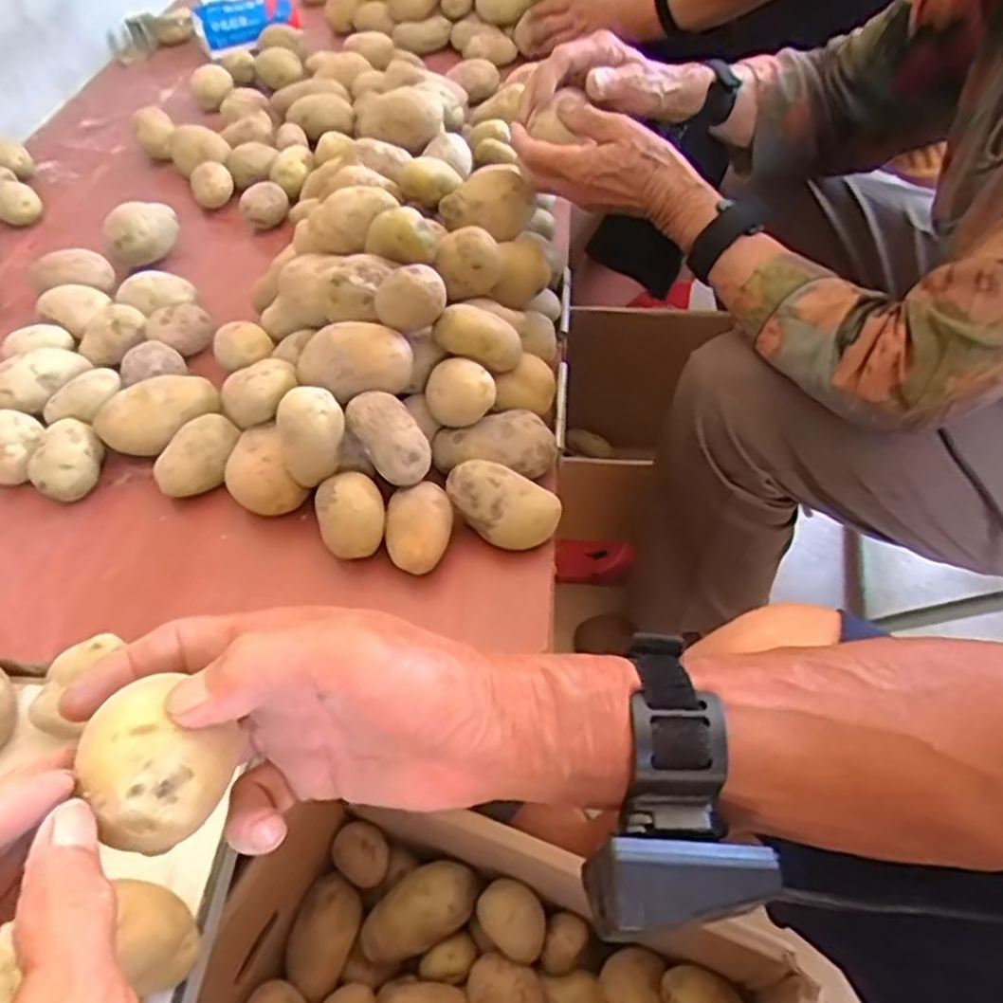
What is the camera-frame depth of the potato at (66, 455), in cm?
58.4
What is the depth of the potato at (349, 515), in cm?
52.1
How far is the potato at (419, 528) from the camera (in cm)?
51.9
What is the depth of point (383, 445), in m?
0.51
